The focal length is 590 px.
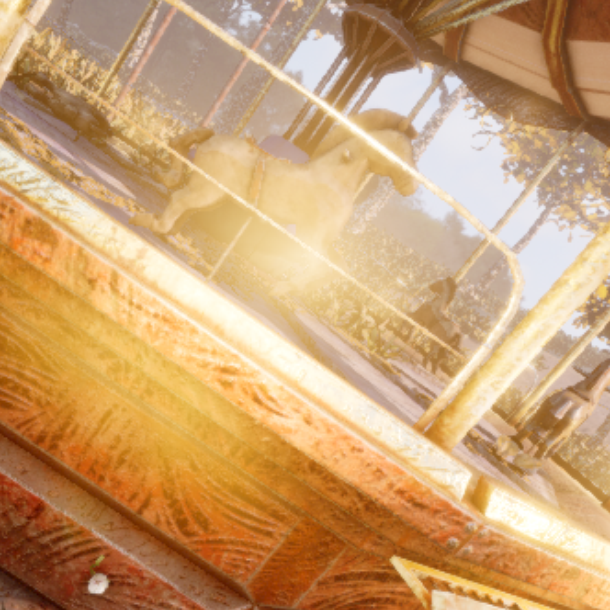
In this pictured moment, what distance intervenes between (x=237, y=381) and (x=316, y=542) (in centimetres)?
99

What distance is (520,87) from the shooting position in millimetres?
8638

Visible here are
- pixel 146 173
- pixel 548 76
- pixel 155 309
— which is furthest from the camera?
pixel 548 76

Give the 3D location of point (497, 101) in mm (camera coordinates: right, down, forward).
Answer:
(2465, -2675, 8730)

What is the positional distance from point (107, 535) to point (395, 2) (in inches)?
186

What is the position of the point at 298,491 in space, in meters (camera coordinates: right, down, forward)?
(-0.03, 0.64, 1.99)

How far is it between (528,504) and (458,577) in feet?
1.81

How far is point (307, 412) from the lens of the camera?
5.38 ft

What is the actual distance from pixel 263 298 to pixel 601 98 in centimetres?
540

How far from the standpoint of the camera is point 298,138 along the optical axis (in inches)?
204

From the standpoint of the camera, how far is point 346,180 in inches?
98.8

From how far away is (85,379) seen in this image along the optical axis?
2028 millimetres

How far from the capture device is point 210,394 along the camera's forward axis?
1789 mm

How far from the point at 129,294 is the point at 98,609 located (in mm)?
1435

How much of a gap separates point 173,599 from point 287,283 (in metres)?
1.36

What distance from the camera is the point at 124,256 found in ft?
5.25

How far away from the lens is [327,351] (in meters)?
3.32

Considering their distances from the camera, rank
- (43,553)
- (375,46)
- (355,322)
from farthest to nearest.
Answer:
(355,322) → (375,46) → (43,553)

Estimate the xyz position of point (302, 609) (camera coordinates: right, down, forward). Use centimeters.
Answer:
(-2, 123, 232)

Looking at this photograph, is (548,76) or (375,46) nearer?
(375,46)

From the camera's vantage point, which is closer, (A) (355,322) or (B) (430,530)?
(B) (430,530)

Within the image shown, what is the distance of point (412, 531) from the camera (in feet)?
6.24

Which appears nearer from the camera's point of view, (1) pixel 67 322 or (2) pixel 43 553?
(1) pixel 67 322
